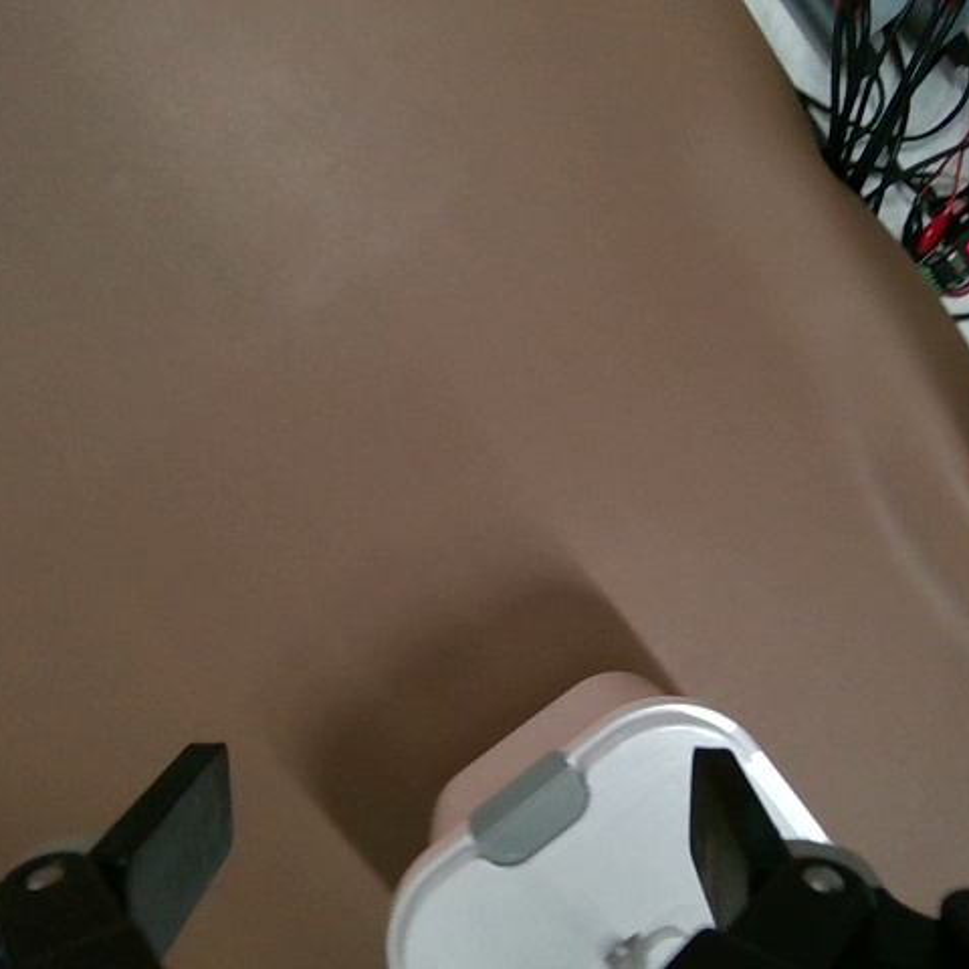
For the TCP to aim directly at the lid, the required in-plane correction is 42mm right and 168mm down.
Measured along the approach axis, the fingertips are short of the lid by 248mm.
